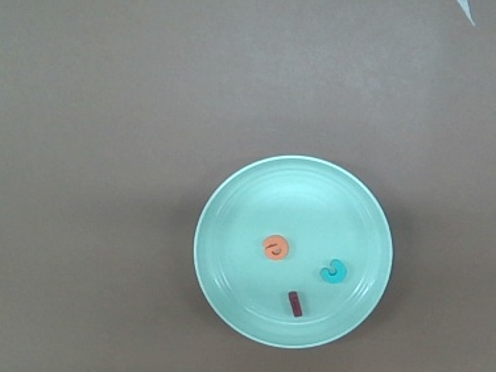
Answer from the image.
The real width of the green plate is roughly 20 centimetres.
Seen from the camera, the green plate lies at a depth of 52 centimetres.
